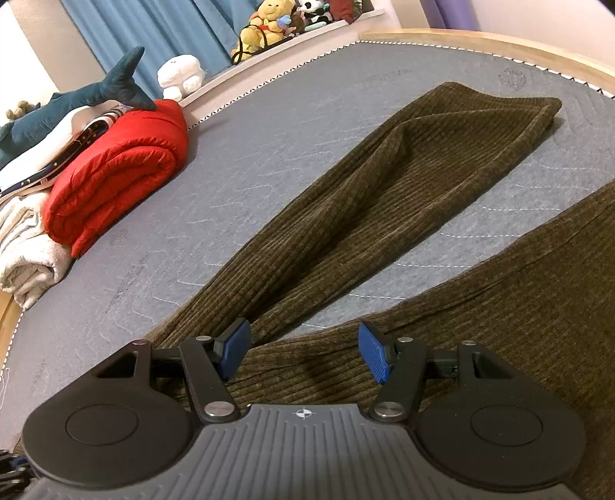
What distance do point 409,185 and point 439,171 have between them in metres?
0.041

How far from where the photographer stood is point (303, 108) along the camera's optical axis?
2.097ft

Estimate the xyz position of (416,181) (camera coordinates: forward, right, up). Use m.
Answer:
(0.285, 0.116, 0.085)

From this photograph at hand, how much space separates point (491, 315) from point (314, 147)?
39.5 cm

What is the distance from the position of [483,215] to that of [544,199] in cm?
7.5

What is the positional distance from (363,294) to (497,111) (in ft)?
0.944

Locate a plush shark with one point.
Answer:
(77,100)

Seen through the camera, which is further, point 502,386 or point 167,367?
point 167,367

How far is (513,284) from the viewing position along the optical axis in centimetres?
16.4

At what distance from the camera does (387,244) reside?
9.66 inches

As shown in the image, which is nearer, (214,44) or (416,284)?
(416,284)

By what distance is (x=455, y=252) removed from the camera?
223 mm

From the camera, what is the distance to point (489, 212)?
0.753 ft

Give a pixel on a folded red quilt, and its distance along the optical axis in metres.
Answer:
(115,173), 0.684 metres

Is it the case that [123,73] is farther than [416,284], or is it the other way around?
[123,73]

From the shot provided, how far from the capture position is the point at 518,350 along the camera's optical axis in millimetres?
142

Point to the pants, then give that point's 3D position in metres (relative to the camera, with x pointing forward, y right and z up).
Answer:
(384, 200), at (0.285, 0.080, 0.062)

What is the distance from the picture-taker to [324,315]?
24.4 cm

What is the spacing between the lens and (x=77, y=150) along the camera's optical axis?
2.255ft

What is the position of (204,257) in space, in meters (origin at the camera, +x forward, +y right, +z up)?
(0.394, -0.146, 0.005)
